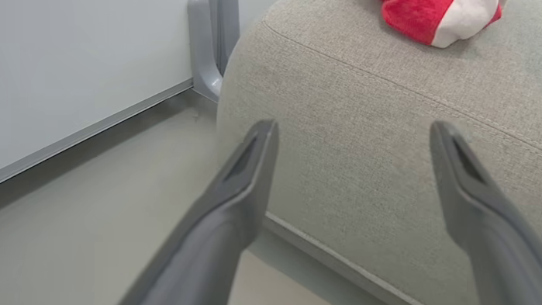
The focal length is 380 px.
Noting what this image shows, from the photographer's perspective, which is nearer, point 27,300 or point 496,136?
point 496,136

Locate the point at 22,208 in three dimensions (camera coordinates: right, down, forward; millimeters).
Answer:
(-342, 76, 597)

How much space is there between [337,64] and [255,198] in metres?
0.27

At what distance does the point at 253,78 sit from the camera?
0.39m

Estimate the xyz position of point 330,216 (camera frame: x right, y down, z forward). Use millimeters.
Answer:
(63, 65, 393)

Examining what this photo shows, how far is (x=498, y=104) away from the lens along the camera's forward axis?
0.922ft

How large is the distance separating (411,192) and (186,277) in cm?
28.0

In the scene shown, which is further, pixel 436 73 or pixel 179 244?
pixel 436 73

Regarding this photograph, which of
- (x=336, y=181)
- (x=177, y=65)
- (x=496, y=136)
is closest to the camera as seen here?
(x=496, y=136)

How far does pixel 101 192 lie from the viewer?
625 millimetres

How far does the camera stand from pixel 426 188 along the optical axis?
12.01 inches

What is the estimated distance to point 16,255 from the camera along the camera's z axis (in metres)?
0.54

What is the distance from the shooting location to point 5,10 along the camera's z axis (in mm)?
449

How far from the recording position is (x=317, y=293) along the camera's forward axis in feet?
1.70

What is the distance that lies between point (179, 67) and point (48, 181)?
0.865 ft

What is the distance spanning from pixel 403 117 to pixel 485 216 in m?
0.25

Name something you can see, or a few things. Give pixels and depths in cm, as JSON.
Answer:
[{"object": "cushion", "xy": [505, 170], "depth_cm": 27.1}]

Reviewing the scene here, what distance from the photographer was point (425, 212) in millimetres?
315
